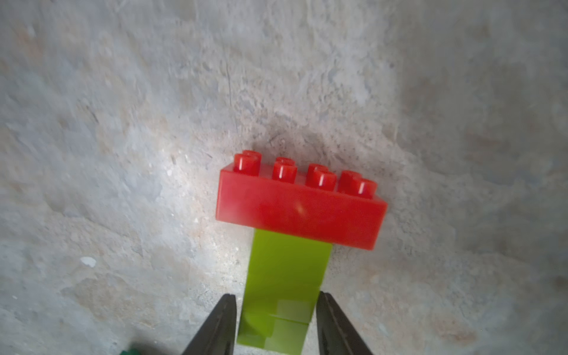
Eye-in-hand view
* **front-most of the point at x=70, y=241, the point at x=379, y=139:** point at x=379, y=139
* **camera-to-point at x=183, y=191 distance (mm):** 114
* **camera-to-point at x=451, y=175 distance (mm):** 104
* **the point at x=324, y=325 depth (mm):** 82
